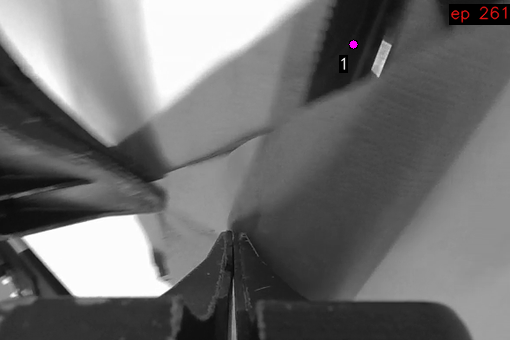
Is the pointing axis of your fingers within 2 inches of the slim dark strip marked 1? no
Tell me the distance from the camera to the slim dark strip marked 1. It's 4 inches away.
